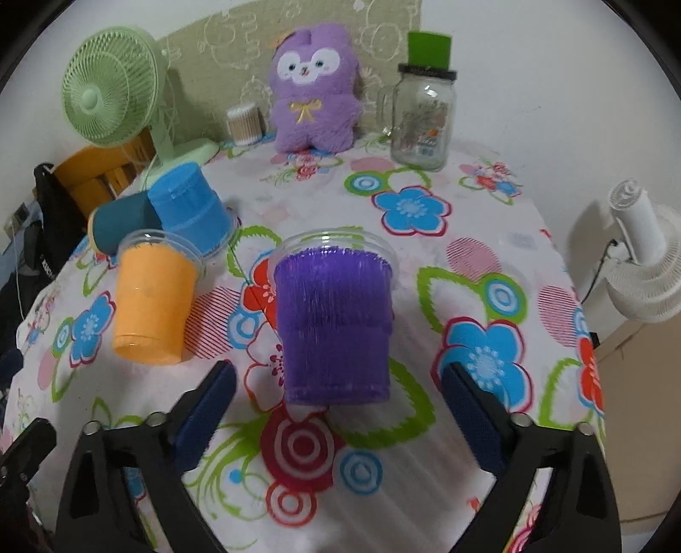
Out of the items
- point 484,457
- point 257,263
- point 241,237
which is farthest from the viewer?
point 241,237

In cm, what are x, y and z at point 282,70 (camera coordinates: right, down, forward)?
(-8.0, -31.5, 26.8)

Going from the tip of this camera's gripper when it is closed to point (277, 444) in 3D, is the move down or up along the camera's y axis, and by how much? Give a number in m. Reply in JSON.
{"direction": "down", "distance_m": 0.052}

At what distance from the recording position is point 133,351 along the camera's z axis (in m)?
0.13

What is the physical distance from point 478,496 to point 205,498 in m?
0.16

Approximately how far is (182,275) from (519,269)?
278 mm

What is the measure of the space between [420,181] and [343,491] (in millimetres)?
314

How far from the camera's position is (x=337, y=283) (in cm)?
12.0

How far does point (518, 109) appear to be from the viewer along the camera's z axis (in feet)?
0.95

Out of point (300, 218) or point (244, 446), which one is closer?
point (244, 446)

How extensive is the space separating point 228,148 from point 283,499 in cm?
51.1

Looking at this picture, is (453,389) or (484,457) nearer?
(484,457)

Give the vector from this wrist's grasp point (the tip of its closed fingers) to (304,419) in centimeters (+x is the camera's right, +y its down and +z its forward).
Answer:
(-2.1, 3.8, 1.0)

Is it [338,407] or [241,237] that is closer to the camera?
[338,407]

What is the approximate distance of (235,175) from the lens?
12.88 inches

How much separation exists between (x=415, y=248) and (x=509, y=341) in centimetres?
11.0

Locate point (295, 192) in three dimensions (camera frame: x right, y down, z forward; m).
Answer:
(-0.049, -0.112, 0.280)

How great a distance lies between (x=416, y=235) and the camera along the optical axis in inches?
8.92

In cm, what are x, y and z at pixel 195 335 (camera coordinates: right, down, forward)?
(-10.8, 3.4, 17.6)

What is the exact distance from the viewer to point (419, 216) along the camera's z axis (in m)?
0.24

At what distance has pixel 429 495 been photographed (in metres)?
0.11

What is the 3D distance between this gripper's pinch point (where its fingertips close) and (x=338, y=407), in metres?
0.04

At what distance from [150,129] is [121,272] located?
36.4 cm

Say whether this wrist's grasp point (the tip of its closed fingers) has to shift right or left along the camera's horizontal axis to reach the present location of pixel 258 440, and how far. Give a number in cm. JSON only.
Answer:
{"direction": "left", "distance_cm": 4.8}

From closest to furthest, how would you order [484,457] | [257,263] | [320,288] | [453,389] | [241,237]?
[484,457] < [453,389] < [320,288] < [257,263] < [241,237]

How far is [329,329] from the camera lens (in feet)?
0.38

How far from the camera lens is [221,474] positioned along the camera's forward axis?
11.7 centimetres
